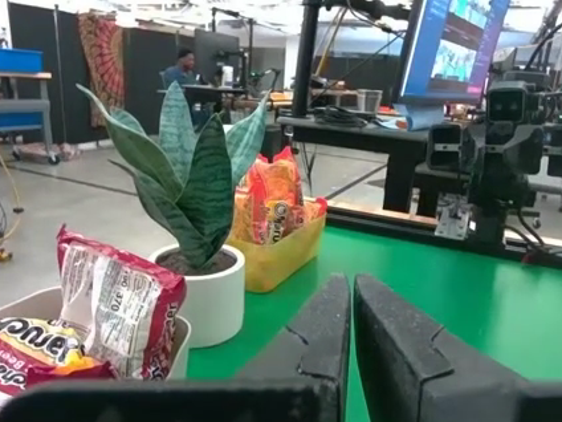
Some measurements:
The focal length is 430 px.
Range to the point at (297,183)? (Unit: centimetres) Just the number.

59.0

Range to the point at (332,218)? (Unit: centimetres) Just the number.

79.7

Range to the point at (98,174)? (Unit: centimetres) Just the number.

464.8

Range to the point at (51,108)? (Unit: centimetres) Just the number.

514.6

